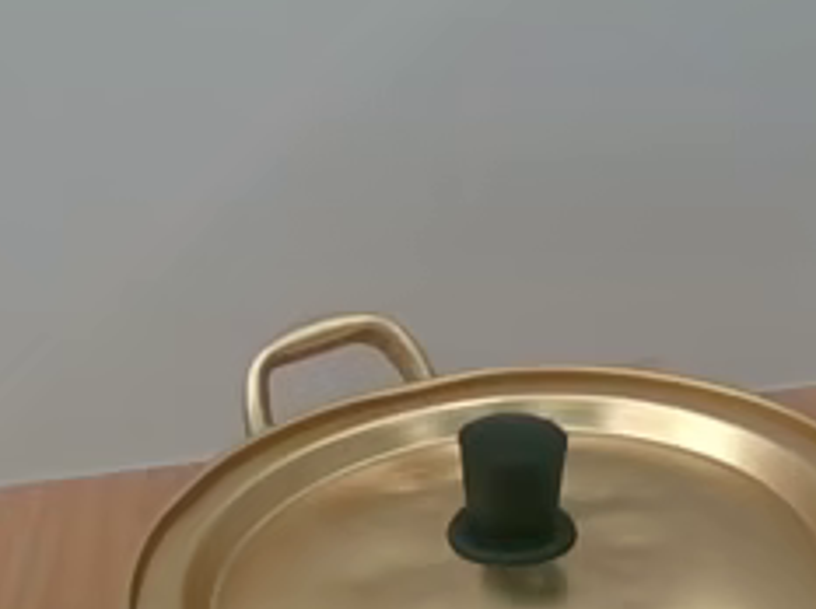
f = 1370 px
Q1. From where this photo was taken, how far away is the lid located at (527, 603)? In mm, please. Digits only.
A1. 274

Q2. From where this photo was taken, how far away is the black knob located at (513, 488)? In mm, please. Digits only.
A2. 279

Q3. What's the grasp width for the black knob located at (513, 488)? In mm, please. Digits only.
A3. 20

